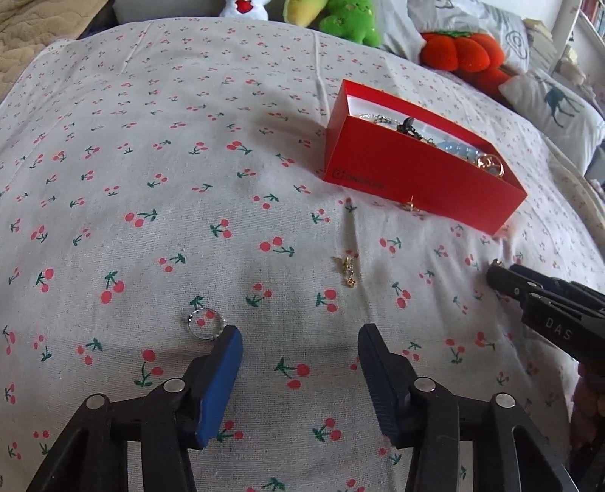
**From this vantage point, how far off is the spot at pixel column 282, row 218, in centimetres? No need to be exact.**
17 centimetres

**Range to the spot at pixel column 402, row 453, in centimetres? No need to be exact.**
10 centimetres

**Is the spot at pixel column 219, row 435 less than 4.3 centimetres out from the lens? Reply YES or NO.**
NO

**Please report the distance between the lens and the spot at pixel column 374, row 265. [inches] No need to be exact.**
7 inches

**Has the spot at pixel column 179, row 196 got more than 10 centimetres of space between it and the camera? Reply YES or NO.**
YES

